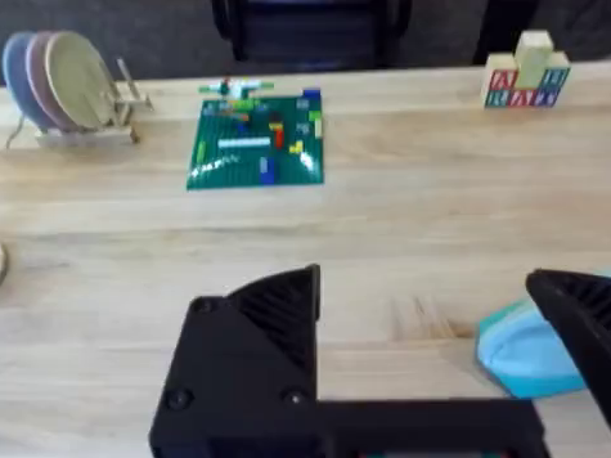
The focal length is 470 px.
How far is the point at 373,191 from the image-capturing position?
1.753 feet

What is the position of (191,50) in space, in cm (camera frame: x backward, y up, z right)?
(-212.0, 79.5, -50.9)

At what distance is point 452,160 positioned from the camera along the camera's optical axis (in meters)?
0.555

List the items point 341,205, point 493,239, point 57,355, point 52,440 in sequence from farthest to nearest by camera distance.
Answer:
point 341,205, point 493,239, point 57,355, point 52,440

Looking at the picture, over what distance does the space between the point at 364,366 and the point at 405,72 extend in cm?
43.2

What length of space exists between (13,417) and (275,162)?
0.360 metres

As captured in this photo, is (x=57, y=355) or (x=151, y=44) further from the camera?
(x=151, y=44)

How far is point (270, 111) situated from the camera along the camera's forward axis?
582mm

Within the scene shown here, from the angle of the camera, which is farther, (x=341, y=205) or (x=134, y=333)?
(x=341, y=205)

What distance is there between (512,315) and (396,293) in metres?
0.115

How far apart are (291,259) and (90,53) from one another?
375 mm

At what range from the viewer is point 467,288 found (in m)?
0.452

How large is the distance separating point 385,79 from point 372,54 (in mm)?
834

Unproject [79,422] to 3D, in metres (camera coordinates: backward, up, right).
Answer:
(-0.406, -0.166, -0.193)

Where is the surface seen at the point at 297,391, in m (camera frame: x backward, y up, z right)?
(-0.106, -0.037, -0.002)

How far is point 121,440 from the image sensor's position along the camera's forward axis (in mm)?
394

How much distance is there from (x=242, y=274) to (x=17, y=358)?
22.0cm

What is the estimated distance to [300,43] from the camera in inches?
56.52

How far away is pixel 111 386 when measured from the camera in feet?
1.385

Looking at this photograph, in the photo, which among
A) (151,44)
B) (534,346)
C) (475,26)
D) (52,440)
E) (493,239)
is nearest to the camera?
(534,346)

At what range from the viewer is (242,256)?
19.47 inches

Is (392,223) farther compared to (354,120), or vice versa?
(354,120)

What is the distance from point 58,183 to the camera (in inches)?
22.74
